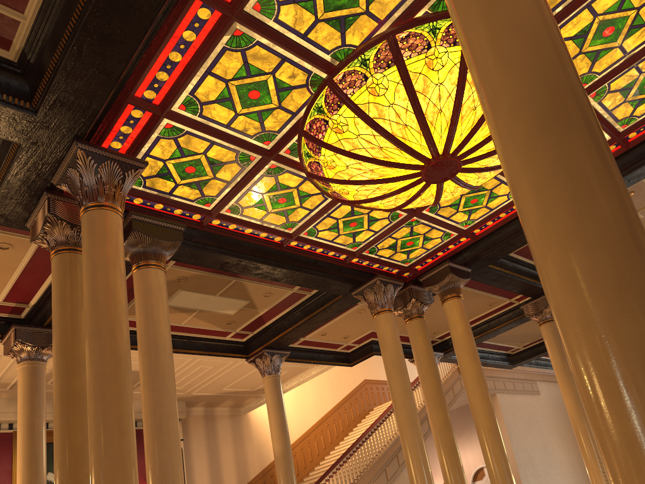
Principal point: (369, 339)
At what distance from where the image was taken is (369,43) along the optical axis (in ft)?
15.9

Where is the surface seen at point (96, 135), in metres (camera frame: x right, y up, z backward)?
(-2.61, 1.95, -5.25)

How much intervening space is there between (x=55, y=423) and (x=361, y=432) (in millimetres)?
13727

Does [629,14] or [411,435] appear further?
[411,435]

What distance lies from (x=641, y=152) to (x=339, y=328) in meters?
6.35

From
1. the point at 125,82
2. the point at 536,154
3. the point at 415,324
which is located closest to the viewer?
the point at 536,154

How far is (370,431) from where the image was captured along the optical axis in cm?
1418

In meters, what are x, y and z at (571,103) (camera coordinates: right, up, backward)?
(0.68, 0.79, -1.83)

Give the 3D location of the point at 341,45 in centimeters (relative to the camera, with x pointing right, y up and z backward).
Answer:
(-26, 264, -491)

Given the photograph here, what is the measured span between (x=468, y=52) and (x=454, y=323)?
270 inches

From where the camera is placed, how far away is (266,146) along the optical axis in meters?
5.92

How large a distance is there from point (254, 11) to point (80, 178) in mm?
2149

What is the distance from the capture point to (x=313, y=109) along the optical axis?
17.8 ft

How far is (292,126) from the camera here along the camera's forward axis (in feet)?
18.8

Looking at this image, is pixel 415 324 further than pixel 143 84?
Yes

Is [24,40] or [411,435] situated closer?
[24,40]

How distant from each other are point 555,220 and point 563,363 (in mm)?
9966

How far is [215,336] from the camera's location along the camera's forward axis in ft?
34.6

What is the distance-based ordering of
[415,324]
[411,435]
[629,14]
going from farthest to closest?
[415,324]
[411,435]
[629,14]

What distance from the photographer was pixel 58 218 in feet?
17.8

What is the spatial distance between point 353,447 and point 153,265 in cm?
847

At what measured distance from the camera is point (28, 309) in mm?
8049

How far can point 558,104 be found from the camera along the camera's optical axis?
5.98ft
